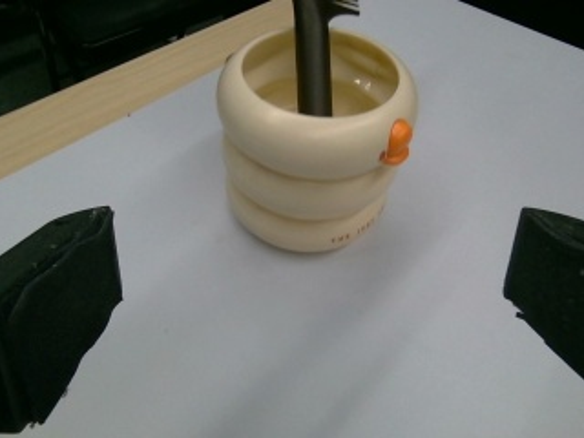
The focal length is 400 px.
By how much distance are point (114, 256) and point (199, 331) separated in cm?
13.5

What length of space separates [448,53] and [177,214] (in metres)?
0.32

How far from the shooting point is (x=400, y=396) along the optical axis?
0.20 m

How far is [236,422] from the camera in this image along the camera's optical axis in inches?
7.35

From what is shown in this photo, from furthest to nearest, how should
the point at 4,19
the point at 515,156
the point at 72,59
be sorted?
1. the point at 4,19
2. the point at 72,59
3. the point at 515,156

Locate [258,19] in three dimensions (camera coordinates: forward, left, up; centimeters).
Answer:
(46.7, 4.0, 23.7)

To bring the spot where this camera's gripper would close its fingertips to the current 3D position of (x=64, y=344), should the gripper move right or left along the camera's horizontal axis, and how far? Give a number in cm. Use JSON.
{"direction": "left", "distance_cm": 4.9}

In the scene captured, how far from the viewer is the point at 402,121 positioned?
18.2 cm

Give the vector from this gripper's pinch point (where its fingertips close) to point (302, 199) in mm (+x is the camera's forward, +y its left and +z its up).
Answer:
(90, 3, 12)

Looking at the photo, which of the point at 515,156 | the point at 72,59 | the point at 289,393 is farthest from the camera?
the point at 72,59

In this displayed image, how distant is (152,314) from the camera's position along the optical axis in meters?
0.22

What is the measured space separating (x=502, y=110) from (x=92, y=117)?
36.1 centimetres

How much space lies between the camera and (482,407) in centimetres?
19.8

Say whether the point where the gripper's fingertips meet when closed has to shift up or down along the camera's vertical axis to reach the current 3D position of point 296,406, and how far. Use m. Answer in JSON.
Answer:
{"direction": "down", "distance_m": 0.089}

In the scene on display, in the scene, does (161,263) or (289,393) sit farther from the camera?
(161,263)

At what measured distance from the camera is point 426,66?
0.38 metres

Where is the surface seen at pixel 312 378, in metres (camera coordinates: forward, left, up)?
(0.201, -0.011, -0.081)

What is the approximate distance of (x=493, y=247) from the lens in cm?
25.7

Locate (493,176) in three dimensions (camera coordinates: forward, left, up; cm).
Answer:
(29.7, -15.0, 3.2)

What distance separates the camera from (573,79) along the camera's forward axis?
0.38 m

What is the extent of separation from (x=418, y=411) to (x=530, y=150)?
23.1 cm

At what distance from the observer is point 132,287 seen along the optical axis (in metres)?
0.23

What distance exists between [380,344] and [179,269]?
0.401ft

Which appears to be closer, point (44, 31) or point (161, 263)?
point (161, 263)

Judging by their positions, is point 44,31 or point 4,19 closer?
point 44,31

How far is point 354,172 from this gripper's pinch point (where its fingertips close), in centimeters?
8.4

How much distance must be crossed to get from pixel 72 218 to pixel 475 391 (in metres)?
0.20
